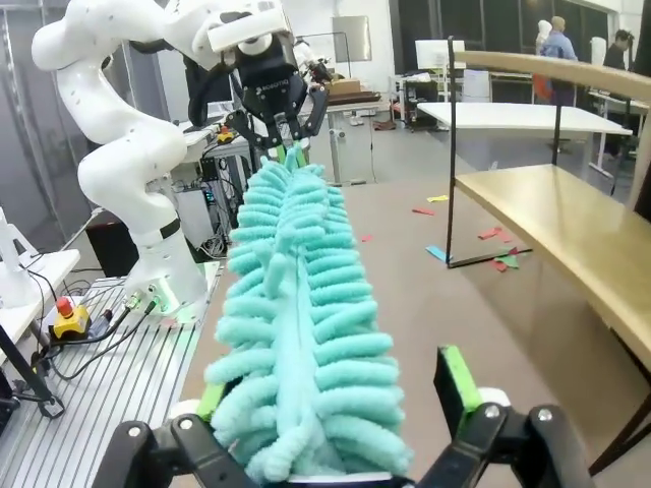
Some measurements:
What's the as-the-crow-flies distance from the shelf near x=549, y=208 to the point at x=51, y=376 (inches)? 38.3 in
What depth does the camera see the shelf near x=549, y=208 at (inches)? 15.2 in
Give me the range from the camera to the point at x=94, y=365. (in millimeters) 656 mm
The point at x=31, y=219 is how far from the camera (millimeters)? 2720 mm
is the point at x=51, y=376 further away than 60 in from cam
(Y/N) N
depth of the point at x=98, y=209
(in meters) 3.600 m
